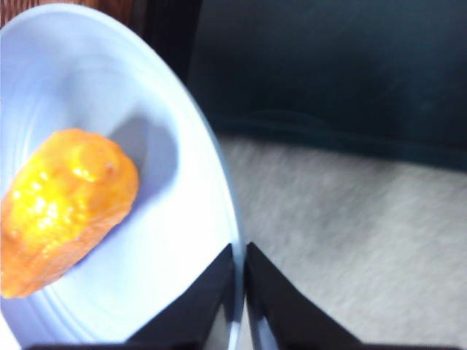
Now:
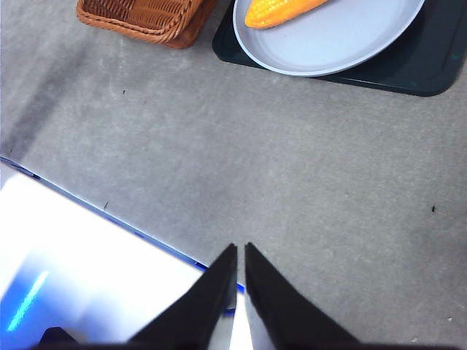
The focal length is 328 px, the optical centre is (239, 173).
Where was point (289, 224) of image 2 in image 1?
out of view
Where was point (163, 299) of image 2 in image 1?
out of view
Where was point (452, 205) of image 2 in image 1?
out of view
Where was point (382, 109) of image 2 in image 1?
[415, 202]
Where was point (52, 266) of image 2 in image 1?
out of view
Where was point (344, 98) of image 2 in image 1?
[345, 182]
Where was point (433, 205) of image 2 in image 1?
out of view
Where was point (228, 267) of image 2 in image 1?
on the gripper
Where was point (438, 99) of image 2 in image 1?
out of view
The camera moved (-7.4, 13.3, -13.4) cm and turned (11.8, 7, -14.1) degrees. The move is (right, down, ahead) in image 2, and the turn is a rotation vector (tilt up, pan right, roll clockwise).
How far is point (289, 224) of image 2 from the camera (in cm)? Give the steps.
Same point in image 1: out of view, so can't triangulate
Estimated depth: about 31.0 cm
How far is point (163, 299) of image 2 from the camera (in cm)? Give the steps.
Same point in image 1: out of view, so can't triangulate
Estimated depth: about 33.2 cm
